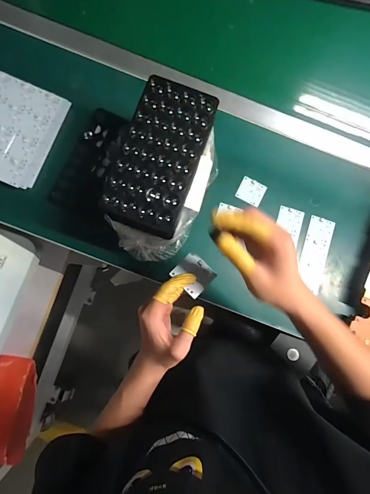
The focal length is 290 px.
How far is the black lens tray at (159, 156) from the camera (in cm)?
37.7
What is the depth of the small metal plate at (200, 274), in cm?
37.7
